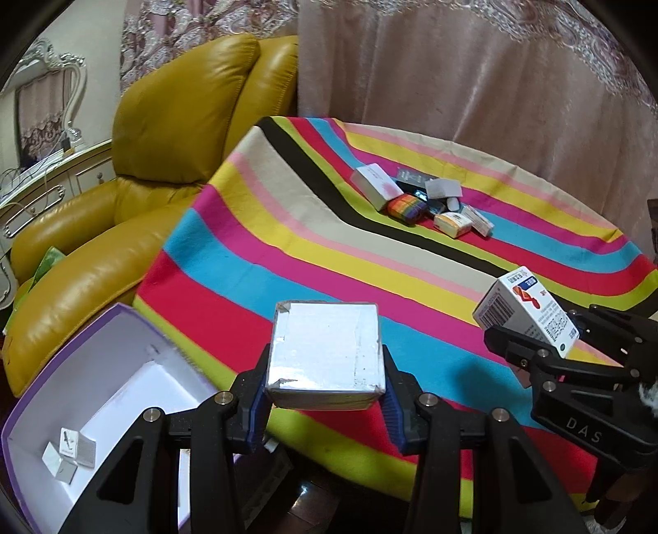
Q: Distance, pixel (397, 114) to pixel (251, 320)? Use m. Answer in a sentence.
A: Measured in 3D, the distance from pixel (397, 114) to pixel (251, 320) is 0.56 metres.
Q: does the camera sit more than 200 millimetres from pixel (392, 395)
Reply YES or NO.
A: NO
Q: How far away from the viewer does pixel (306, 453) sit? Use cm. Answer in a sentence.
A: The depth of pixel (306, 453) is 16 centimetres.
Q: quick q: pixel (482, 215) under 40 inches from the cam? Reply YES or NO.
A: YES
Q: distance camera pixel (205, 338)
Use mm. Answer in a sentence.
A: The camera sees pixel (205, 338) at a depth of 221 millimetres.
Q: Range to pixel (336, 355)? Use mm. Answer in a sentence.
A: Measured from the camera, pixel (336, 355) is 94 millimetres away.
